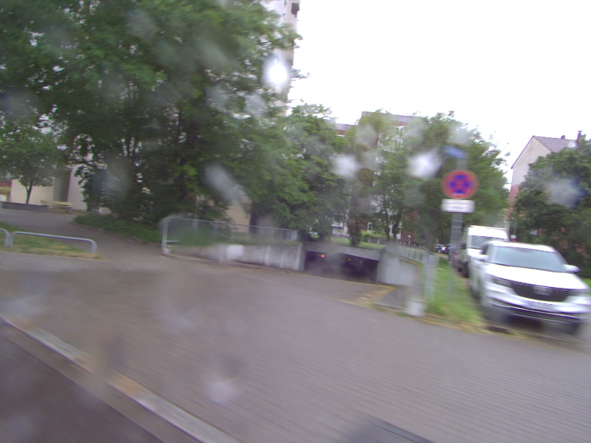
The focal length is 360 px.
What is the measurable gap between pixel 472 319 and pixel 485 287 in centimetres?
114

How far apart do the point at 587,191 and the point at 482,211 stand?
1610 centimetres

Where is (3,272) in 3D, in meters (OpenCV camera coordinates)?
(-5.49, 0.92, 7.06)

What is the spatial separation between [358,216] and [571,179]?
63.7 feet

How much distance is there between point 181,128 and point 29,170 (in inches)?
662

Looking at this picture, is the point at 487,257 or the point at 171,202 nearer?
the point at 487,257

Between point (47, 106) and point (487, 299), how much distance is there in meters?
12.2

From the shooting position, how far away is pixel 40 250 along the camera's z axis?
9.67 metres

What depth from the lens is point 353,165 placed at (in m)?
34.5

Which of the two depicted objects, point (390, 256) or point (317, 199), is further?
point (317, 199)

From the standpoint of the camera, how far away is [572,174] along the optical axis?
106ft

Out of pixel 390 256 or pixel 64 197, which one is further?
pixel 64 197

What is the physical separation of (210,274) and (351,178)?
2563 cm

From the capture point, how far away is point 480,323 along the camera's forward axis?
22.4 ft

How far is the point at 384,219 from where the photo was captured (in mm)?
33366

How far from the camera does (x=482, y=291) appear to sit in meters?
8.03

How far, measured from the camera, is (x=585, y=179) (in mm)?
31246

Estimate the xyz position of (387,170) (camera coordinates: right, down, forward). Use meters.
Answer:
(7.72, -4.10, 30.25)

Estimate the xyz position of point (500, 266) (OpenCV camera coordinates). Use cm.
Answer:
(454, 96, 788)

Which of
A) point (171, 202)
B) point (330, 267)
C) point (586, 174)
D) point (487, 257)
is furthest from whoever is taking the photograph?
point (330, 267)

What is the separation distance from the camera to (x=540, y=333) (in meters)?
7.08

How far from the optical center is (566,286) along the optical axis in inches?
269

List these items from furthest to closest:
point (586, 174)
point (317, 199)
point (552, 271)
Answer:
point (586, 174), point (317, 199), point (552, 271)
